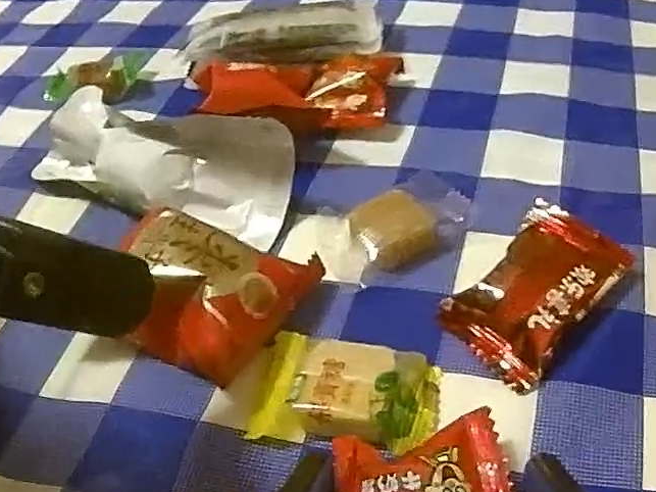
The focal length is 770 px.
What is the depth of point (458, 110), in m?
0.285
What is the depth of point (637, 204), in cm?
24.3
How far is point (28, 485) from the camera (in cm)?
17.2
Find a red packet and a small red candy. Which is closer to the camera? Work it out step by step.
Red packet: at (558, 266), depth ≈ 20.4 cm
Small red candy: at (342, 91), depth ≈ 27.0 cm
Depths: 20.4 < 27.0
Answer: red packet
